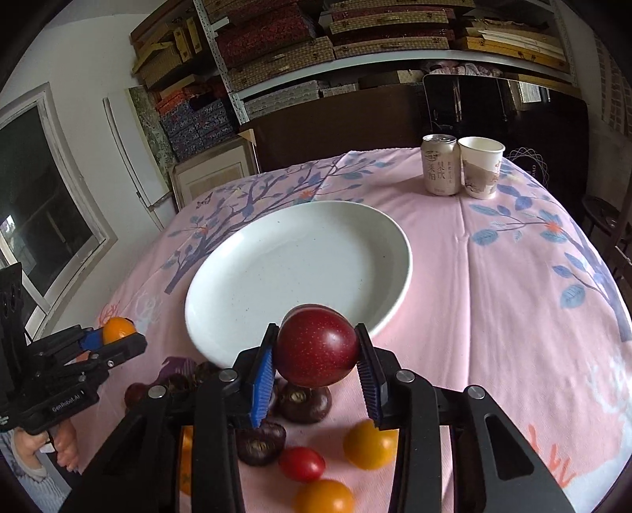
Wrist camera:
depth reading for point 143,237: 1197 mm
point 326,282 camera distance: 264 mm
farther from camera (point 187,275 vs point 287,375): Point 187,275
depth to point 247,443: 136 mm
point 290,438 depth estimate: 156 mm
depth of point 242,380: 77 mm
